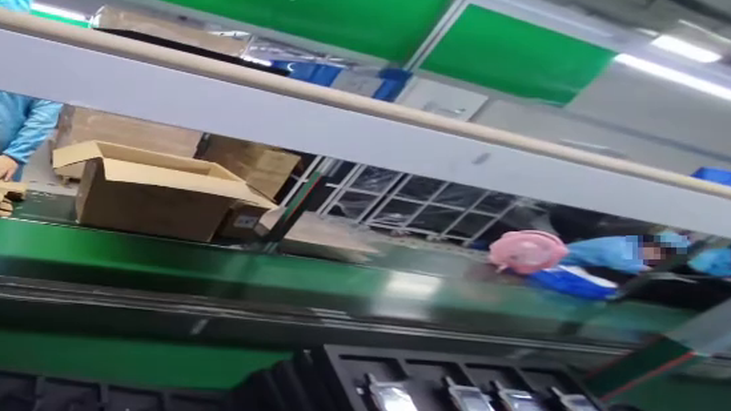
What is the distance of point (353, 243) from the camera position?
1.981 m

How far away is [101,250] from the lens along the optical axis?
4.387 feet

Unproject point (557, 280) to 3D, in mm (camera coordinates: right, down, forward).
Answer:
(932, 574, 3325)

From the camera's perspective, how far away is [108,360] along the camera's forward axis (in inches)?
27.50

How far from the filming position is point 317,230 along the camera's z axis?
1882mm

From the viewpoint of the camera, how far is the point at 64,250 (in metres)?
1.252

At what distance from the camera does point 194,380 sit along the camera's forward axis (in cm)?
76.1

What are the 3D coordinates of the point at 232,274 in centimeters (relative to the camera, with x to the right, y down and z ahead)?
(-43.1, 34.9, 173.2)

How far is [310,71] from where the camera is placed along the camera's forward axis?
1.112 metres

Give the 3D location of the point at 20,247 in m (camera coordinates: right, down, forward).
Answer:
(-1.039, 0.155, 1.150)

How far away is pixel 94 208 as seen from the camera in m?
1.228

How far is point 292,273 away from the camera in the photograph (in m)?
1.997
